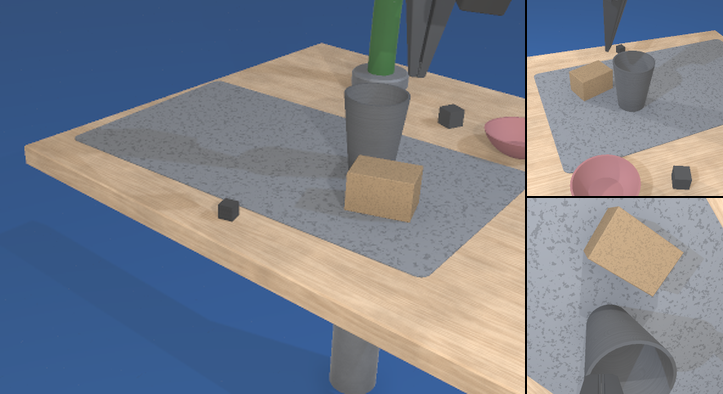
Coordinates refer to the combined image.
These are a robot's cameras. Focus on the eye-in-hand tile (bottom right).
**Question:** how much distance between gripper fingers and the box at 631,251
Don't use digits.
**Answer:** four inches

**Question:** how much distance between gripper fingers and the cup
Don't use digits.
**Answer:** five inches

